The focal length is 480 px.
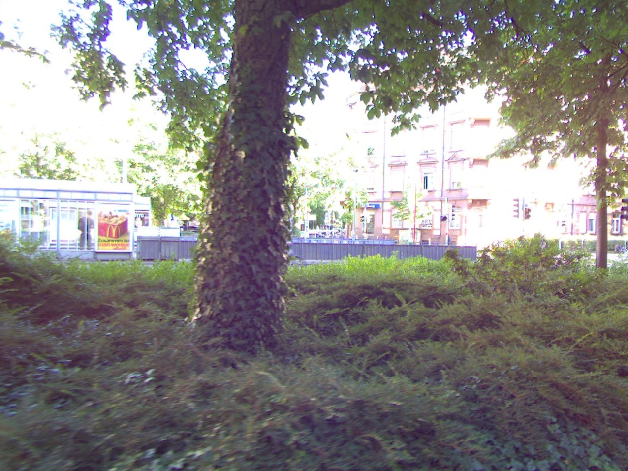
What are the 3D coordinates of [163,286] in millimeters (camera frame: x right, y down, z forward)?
(-1892, 609, 6093)

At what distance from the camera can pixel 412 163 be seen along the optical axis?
164ft

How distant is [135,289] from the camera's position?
5.85m

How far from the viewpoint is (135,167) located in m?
36.8

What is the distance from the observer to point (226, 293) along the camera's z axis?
3852mm

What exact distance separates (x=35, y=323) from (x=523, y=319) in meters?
4.64

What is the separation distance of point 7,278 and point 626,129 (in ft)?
42.5

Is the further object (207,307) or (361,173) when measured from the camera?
(361,173)

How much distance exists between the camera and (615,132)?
11.4 m

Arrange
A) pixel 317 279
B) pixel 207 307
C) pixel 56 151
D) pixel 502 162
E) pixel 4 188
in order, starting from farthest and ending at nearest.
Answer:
pixel 502 162 → pixel 56 151 → pixel 4 188 → pixel 317 279 → pixel 207 307

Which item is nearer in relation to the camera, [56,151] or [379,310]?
[379,310]

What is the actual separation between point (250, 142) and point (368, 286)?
2.71 m

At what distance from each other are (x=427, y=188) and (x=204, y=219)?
154 feet

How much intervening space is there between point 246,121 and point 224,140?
236 mm

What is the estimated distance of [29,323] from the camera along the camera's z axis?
5.23 metres

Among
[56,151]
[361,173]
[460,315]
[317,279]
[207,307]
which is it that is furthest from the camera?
[361,173]

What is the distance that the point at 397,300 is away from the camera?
551cm

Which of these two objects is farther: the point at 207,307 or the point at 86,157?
the point at 86,157

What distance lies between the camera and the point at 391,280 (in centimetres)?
645

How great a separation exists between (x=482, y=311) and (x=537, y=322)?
0.74 metres

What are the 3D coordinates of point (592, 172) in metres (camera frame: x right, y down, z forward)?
(6.05, -1.33, 10.46)

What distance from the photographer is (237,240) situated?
152 inches

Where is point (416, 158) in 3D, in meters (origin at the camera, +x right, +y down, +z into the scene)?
(10.45, -7.56, 49.49)
